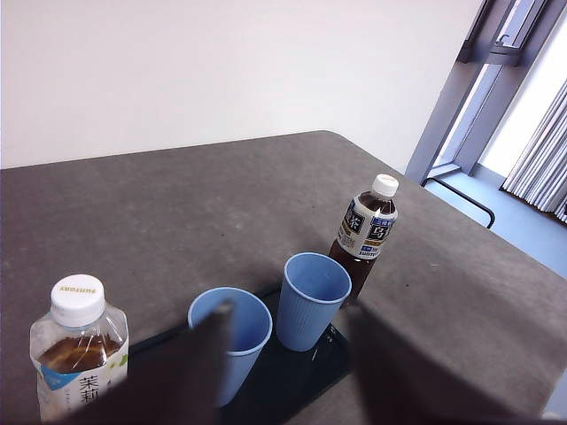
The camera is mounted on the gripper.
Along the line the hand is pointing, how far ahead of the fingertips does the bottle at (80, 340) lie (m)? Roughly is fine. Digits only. 0.11
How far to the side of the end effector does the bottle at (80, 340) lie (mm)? 137 to the left
